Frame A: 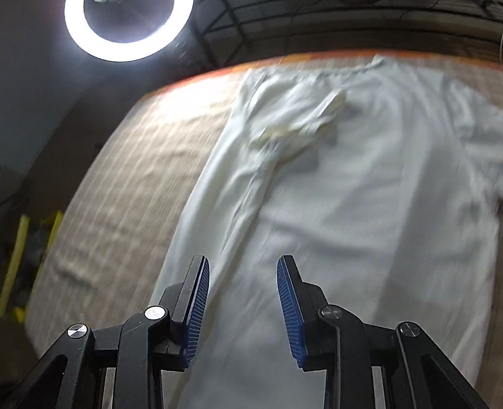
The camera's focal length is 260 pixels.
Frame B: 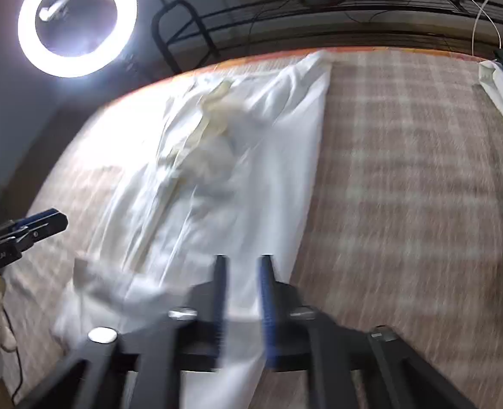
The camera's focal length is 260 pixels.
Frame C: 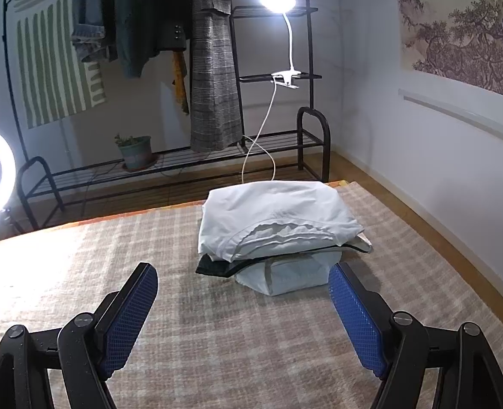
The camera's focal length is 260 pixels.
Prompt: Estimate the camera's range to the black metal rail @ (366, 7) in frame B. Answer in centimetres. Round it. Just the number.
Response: 59

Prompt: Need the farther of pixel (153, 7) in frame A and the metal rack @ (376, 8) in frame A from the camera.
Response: metal rack @ (376, 8) in frame A

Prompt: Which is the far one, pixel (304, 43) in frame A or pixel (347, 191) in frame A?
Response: pixel (304, 43) in frame A

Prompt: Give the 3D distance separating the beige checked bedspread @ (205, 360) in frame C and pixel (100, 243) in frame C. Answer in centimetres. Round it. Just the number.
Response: 36

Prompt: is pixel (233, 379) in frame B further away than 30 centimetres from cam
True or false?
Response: false

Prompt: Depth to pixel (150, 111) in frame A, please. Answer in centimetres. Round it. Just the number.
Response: 52

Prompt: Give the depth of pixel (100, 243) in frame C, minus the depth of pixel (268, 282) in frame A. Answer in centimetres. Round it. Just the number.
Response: 28

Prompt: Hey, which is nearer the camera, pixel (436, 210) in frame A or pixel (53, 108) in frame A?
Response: pixel (436, 210) in frame A

